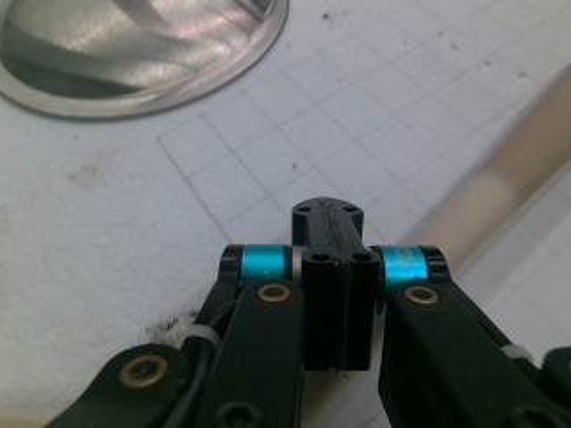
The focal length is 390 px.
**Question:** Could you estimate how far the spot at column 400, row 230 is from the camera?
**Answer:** Around 0.13m.

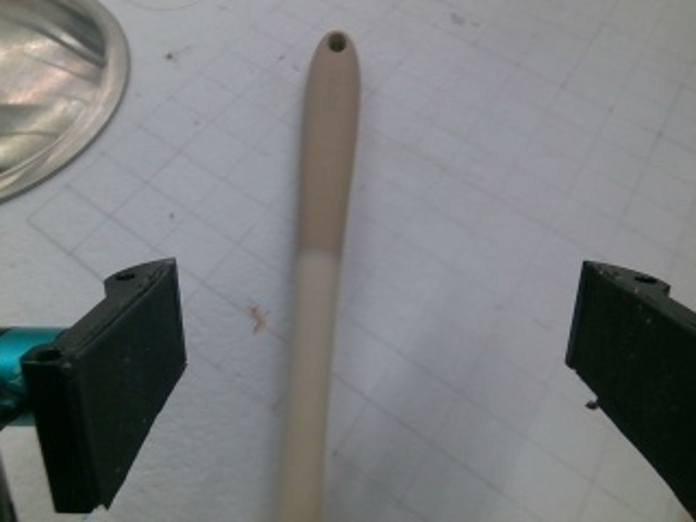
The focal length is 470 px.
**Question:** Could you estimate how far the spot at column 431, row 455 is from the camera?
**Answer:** Around 0.15m.

